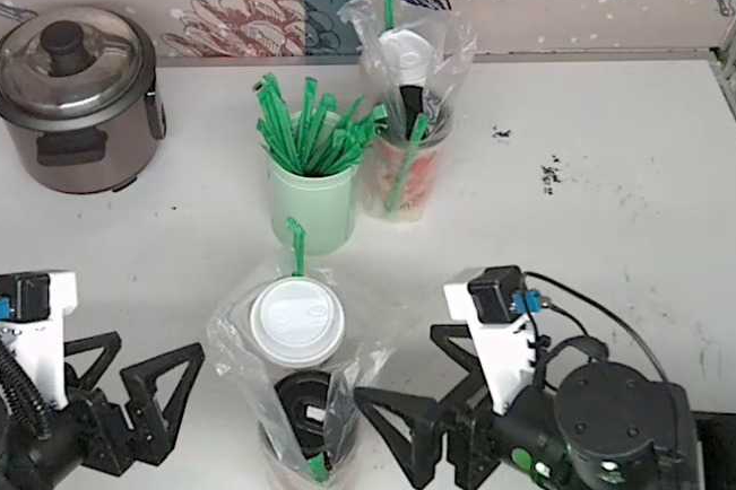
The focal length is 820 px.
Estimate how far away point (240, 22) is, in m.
1.234
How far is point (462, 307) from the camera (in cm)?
55.1
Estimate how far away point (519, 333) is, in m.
0.537
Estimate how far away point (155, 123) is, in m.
1.060
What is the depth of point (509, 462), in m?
0.553
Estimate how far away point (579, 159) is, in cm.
111.7
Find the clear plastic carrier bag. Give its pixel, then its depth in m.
(415, 55), 0.992 m
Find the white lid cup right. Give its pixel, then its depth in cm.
(410, 52), 99.6 cm
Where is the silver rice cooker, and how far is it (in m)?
(78, 98), 0.944 m
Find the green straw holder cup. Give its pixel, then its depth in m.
(323, 207), 0.924 m
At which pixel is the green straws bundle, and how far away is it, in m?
(318, 138), 0.980 m
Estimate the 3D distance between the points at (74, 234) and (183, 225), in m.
0.142
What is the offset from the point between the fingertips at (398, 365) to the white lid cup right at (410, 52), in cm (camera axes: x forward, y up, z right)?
35.5, 27.8, 5.8
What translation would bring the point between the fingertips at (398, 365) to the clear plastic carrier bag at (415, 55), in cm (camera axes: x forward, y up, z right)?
35.1, 27.3, 6.3
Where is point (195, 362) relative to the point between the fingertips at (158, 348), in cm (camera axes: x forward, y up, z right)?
-4.0, 0.0, 3.4
